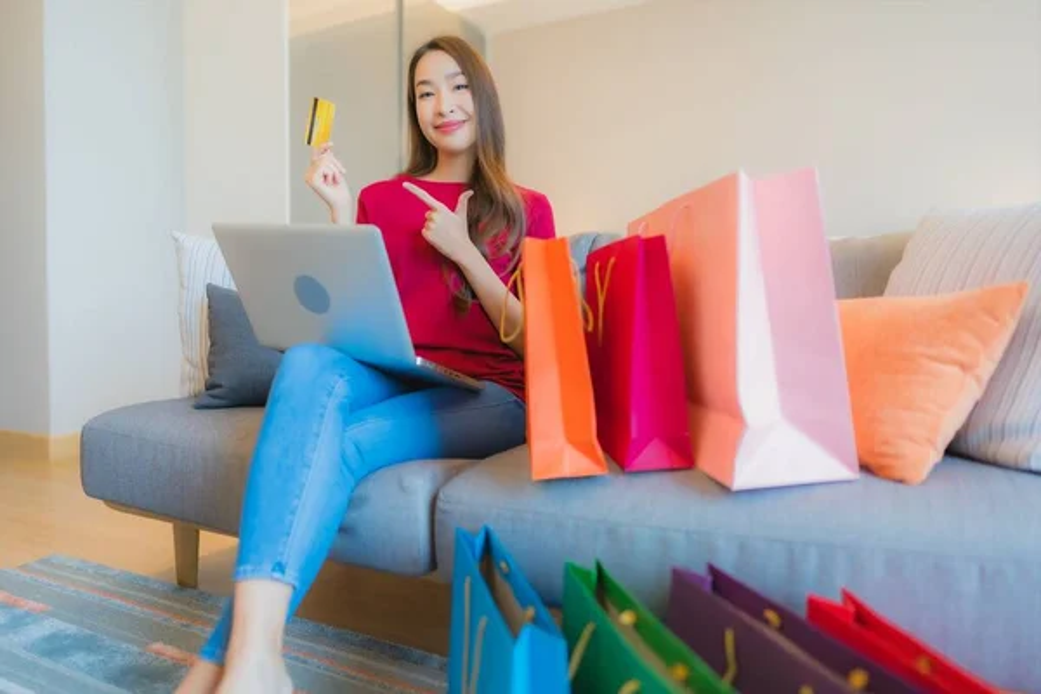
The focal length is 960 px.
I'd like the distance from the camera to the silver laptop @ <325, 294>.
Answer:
1.4 meters
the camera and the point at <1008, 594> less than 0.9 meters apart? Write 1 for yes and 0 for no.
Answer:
0
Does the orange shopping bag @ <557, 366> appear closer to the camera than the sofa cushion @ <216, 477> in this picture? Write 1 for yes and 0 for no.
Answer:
1
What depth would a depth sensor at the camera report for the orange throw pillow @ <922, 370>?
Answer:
1.4 meters
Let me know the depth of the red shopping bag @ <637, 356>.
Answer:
1.3 meters
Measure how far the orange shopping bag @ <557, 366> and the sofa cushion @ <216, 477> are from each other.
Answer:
0.7 meters
